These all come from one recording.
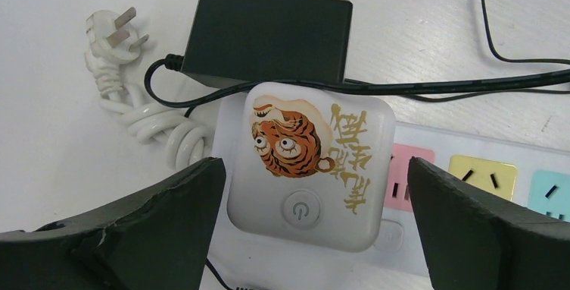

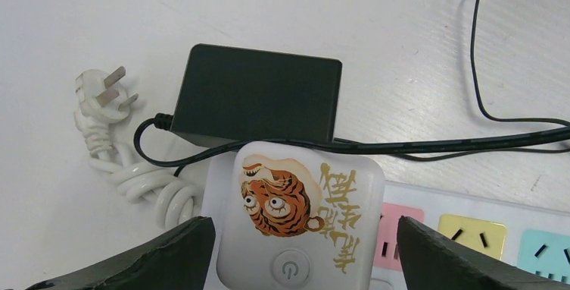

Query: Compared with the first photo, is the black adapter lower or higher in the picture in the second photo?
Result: lower
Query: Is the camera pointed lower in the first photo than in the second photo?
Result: yes
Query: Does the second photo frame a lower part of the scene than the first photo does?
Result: no
